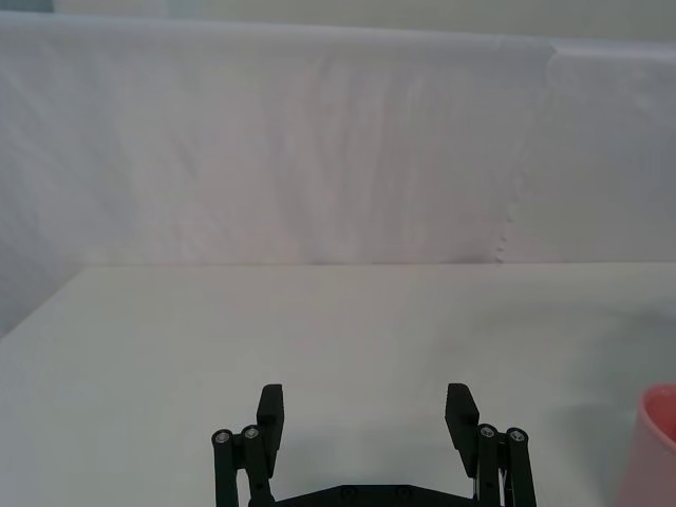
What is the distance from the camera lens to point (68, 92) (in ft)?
1.554

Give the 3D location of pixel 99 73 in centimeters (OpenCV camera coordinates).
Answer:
(-27.2, -20.3, 46.7)

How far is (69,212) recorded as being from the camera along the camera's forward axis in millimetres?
538

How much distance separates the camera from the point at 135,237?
0.560 metres

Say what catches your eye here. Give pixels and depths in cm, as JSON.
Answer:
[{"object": "cup lid", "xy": [656, 445], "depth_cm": 22.0}]

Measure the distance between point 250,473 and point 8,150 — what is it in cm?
55.4

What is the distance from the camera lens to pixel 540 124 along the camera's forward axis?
1.754ft

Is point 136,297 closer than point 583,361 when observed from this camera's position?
No

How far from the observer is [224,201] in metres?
0.549

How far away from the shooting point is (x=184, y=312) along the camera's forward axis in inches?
18.77

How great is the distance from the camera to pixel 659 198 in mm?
597

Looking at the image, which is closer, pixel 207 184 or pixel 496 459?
pixel 496 459

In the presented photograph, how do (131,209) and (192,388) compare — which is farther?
(131,209)

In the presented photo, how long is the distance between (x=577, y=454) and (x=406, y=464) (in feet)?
0.431

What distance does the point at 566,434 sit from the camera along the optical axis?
331 millimetres

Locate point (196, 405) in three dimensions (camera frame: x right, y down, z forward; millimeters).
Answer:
(-121, 127, 348)

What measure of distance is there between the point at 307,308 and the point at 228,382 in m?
0.142

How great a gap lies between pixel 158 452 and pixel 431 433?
206mm
